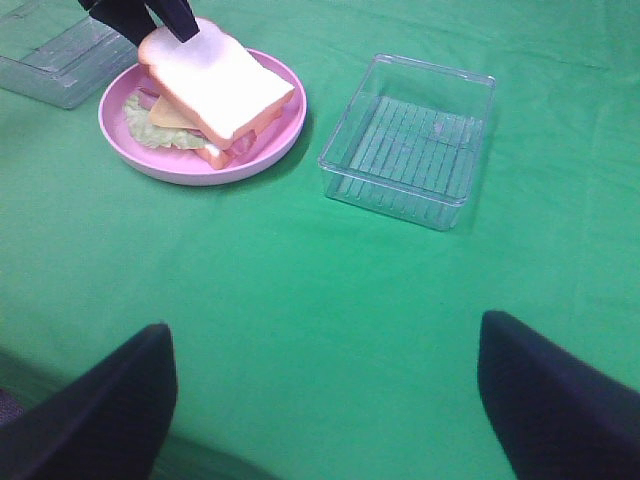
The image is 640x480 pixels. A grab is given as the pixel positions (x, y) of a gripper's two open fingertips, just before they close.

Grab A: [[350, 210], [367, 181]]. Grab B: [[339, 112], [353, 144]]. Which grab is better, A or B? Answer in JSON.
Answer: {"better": "A", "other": "slips"}

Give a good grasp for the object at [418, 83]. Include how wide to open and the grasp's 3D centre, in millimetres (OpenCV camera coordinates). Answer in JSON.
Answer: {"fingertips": [[317, 131], [370, 129]], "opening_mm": 55, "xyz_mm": [26, -94, 518]}

